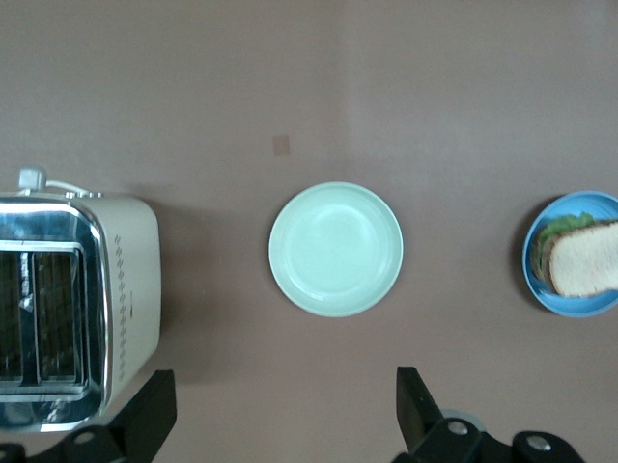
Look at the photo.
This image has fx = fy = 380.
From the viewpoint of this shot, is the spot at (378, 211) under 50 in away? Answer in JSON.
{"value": true}
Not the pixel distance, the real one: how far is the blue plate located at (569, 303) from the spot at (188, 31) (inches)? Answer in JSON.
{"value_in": 28}
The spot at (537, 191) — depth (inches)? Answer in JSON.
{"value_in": 23}
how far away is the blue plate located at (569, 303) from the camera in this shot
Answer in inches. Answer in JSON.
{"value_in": 23}
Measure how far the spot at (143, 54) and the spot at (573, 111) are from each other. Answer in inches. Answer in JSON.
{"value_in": 26}
